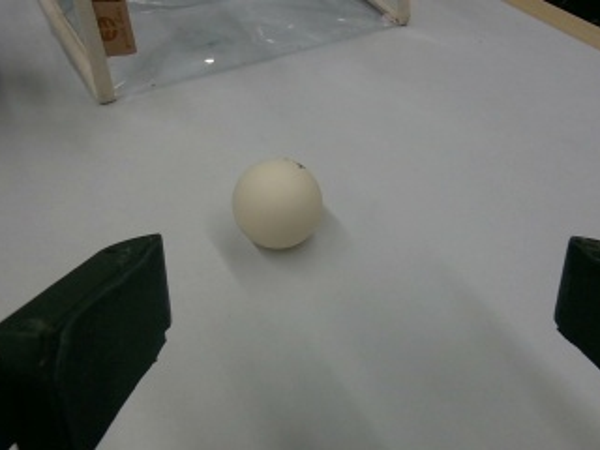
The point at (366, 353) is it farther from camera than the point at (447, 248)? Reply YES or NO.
NO
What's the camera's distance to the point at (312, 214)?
175 mm
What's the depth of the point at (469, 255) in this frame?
187 mm
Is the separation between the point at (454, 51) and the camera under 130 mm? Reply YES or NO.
NO
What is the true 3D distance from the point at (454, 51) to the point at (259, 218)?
240 mm
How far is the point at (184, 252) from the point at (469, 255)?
132 mm
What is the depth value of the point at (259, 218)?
169 mm
